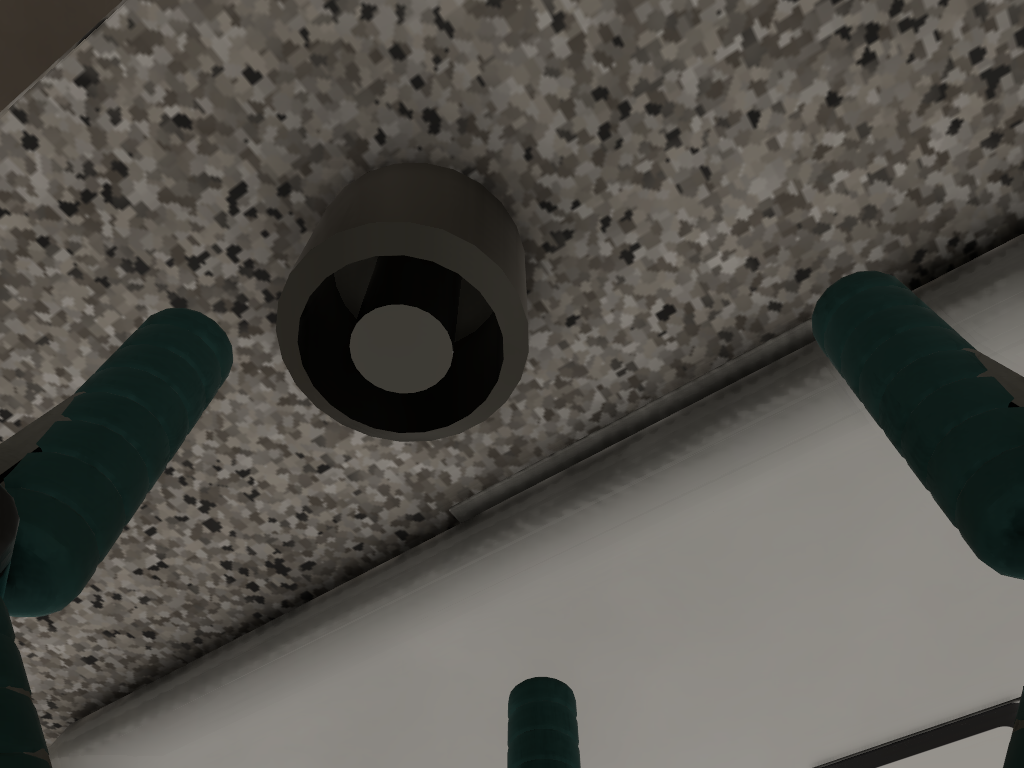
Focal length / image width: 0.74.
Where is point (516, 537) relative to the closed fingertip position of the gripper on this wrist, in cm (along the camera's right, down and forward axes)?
(-0.1, 3.9, 14.7)

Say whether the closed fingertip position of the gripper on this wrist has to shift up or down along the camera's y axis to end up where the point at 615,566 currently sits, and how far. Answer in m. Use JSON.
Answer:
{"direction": "down", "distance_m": 0.048}

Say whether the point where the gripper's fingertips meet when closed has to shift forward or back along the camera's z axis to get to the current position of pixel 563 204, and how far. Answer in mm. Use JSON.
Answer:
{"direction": "forward", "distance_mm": 115}

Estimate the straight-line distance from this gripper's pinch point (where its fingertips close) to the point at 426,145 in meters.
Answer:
0.140

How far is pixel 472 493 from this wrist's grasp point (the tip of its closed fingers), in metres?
0.183

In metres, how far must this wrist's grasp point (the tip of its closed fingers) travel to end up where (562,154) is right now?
0.137

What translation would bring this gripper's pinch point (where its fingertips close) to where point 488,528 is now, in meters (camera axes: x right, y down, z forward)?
(-0.011, 0.038, 0.157)

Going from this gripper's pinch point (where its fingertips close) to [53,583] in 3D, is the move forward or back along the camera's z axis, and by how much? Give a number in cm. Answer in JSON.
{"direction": "back", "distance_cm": 5.4}

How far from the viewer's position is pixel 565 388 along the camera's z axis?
28.1 centimetres

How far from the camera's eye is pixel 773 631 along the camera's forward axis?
28.7cm

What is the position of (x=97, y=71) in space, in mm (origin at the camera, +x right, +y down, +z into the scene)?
(-120, -90, 221)

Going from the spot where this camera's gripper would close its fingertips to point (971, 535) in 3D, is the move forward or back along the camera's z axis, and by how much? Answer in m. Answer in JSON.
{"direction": "back", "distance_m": 0.055}

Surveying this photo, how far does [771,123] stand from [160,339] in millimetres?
193

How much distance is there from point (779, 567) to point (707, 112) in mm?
155

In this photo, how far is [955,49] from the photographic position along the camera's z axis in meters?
0.220

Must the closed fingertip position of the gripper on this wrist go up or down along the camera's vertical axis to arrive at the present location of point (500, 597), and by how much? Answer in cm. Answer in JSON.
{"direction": "down", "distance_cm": 6.2}

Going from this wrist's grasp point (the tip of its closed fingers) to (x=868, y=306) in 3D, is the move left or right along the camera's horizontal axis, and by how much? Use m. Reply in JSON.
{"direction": "right", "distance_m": 0.044}

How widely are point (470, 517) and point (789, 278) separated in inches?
6.01

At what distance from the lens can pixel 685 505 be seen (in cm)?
25.5

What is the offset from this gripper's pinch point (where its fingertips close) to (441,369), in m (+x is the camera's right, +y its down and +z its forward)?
(-0.022, -0.020, 0.083)
